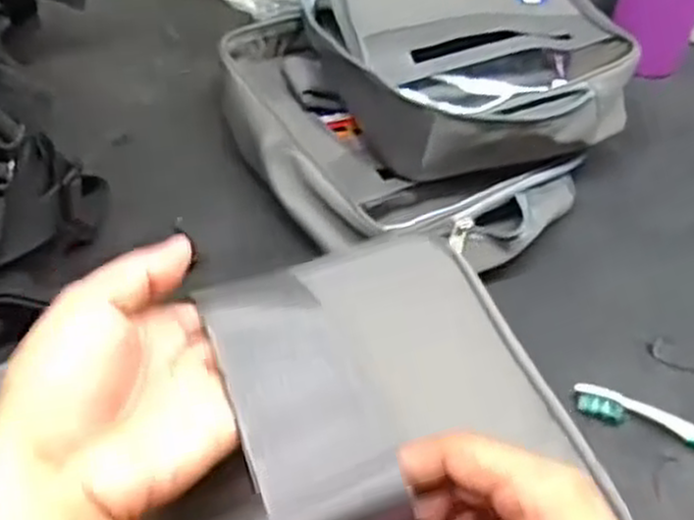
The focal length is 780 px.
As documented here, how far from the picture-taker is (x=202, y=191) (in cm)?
62.6

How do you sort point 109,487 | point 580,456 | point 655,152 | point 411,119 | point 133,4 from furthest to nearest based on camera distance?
point 133,4 → point 655,152 → point 411,119 → point 580,456 → point 109,487

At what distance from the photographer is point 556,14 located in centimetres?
63.5

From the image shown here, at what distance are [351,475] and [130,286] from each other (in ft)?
0.359

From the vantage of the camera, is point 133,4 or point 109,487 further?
point 133,4

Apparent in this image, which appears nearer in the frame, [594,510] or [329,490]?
[594,510]

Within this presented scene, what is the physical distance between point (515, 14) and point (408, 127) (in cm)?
17.0

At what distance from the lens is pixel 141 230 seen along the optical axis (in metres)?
0.595

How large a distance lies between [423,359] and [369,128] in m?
0.245

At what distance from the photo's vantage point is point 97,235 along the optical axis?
58.5cm

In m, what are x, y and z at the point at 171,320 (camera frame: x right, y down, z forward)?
(-0.073, 0.025, 0.333)

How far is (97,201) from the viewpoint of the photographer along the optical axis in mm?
601

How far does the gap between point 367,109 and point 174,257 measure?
298 millimetres

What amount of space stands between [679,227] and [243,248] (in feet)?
1.123

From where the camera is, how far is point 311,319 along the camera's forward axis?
13.76 inches

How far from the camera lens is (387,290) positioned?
1.359 feet

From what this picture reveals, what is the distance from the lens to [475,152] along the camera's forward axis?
0.553 meters

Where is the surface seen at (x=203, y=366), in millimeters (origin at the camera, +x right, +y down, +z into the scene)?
(-58, 43, 326)

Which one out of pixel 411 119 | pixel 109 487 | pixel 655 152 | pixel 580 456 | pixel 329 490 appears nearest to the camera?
pixel 109 487

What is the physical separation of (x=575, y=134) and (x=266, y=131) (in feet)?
0.763

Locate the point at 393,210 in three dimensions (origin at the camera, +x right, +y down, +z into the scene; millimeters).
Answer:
(36, -38, 600)

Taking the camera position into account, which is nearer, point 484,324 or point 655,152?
point 484,324

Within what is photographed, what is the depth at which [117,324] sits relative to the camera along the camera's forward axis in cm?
28.6
